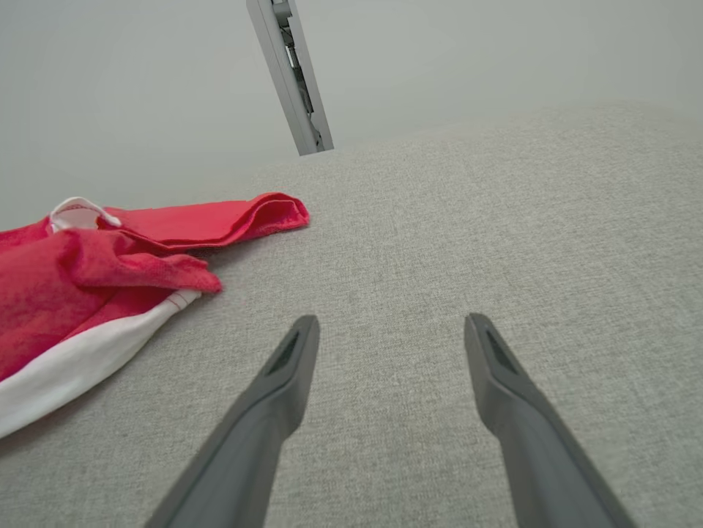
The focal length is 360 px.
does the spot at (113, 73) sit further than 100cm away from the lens no
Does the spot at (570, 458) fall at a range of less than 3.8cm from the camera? no
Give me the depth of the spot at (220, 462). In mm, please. 61mm
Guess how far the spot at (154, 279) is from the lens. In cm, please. 19.2cm
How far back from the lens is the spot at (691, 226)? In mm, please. 183mm
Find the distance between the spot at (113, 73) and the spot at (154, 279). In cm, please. 60.1cm
